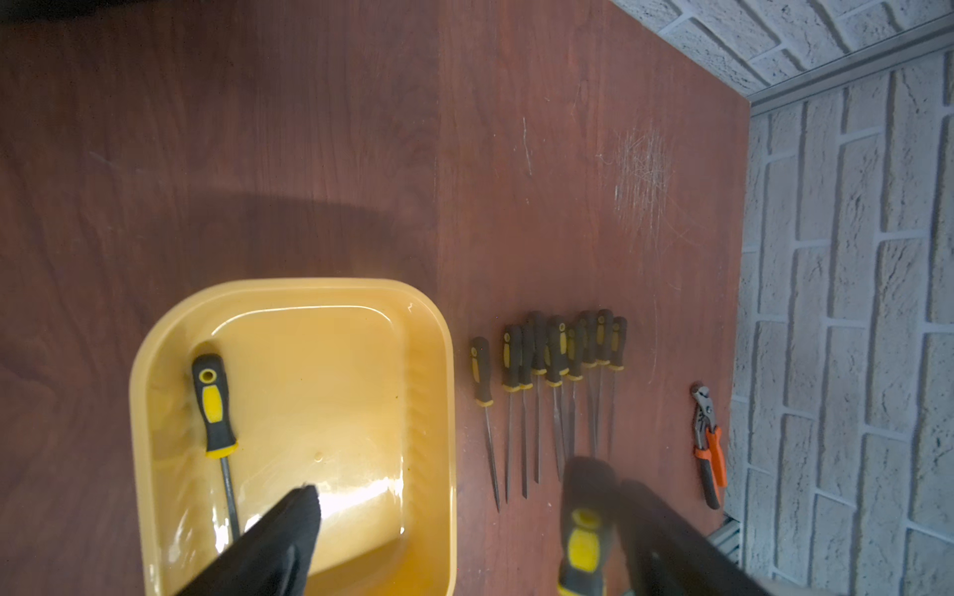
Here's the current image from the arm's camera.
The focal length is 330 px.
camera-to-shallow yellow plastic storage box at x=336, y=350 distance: 25.6 cm.
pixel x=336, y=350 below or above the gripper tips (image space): Above.
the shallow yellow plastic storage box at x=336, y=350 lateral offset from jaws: Left 10.3 cm.
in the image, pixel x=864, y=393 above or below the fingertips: Above.
